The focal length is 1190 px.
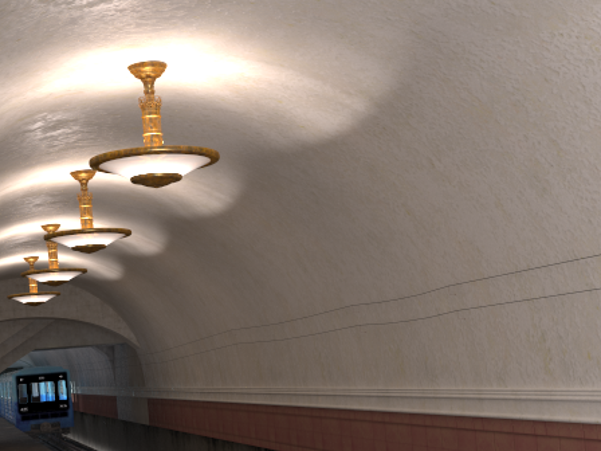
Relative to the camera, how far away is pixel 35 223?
18207 mm

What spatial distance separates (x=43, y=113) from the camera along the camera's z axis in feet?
33.9

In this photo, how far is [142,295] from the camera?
23861mm

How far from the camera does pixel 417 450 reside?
39.6ft

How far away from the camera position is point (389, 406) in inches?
503

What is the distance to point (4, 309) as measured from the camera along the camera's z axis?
90.5ft

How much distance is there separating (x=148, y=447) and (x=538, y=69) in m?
24.2

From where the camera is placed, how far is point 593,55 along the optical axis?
6.88 meters

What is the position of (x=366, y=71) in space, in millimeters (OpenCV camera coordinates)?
(486, -1113, 8768)

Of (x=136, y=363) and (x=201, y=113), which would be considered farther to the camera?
(x=136, y=363)

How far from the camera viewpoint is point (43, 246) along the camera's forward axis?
21.6 metres

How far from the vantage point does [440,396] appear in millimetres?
11349

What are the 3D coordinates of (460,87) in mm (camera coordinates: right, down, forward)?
(1101, -939, 8226)

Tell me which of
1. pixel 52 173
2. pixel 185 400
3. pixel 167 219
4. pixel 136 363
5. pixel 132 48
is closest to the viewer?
pixel 132 48

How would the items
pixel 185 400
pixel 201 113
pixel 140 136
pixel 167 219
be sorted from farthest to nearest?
pixel 185 400 → pixel 167 219 → pixel 140 136 → pixel 201 113

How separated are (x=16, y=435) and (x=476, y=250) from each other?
94.0 ft

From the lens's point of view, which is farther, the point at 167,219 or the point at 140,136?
the point at 167,219

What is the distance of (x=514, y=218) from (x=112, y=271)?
1542 cm

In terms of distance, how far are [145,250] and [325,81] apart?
1080 centimetres

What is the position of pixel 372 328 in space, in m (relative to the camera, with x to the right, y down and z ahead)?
(0.79, 1.12, 12.95)

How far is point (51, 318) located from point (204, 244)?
1260cm

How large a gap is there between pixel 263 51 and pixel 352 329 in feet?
17.4

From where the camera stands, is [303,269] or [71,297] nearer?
[303,269]
